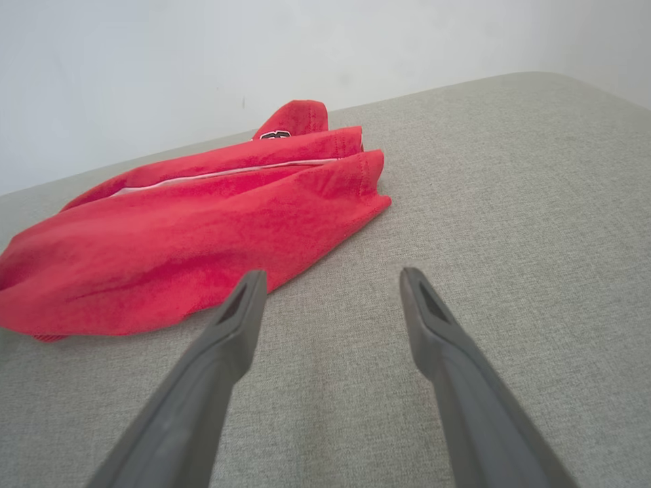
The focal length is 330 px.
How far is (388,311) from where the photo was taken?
184mm

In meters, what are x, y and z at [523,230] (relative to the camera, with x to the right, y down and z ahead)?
(0.126, -0.009, 0.203)

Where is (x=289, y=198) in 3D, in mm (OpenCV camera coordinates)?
(-22, -28, 207)

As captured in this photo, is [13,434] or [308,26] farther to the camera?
[308,26]

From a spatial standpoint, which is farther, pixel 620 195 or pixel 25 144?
pixel 25 144

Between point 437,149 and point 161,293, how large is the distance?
24.3 cm

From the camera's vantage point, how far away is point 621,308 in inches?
6.10

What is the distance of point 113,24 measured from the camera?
1.753ft

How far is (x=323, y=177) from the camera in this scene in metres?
0.22

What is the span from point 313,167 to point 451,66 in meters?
0.49

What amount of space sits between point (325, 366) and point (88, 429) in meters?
0.13

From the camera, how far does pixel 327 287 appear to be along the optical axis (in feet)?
0.67

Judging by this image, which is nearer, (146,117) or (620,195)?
(620,195)

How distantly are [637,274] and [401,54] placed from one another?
1.711 ft

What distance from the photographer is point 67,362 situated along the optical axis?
0.21 m

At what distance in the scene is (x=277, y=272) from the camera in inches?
8.05

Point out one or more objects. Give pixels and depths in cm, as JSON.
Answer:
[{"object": "garment", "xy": [182, 224], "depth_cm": 20.4}]

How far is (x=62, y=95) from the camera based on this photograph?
589 mm
